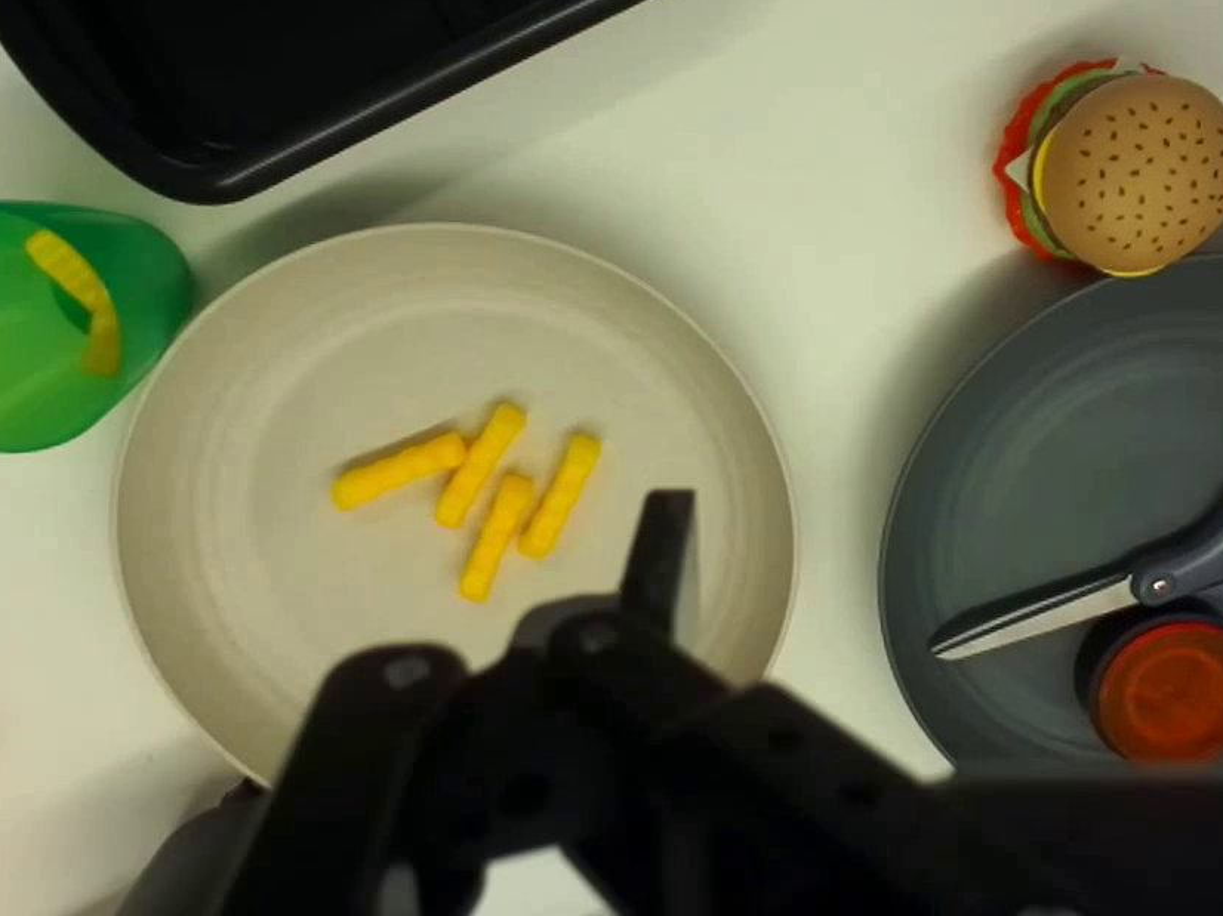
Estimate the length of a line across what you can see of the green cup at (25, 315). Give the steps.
Actual size ≈ 7.9 cm
Opposite edges: (25, 201), (25, 452)
Apparent size = 452 - 201 = 251 px
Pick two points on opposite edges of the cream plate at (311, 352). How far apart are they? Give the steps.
Actual size ≈ 23.8 cm
Opposite edges: (114, 546), (762, 414)
Apparent size = √((762 - 114)² + (546 - 414)²) = 661 px
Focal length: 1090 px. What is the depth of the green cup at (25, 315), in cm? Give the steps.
Distance from the camera = focal length · actual size / apparent size = 1090 · 7.9 / 251 = 34.3 cm
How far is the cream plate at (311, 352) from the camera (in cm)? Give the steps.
Distance from the camera = focal length · actual size / apparent size = 1090 · 23.8 / 661 = 39.2 cm
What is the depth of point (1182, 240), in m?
0.364
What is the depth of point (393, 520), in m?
0.427
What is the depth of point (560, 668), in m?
0.111
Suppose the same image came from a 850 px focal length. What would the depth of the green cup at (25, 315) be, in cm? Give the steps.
Distance from the camera = focal length · actual size / apparent size = 850 · 7.9 / 251 = 26.8 cm
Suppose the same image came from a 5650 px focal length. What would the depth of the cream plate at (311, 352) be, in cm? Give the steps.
Distance from the camera = focal length · actual size / apparent size = 5650 · 23.8 / 661 = 203.4 cm
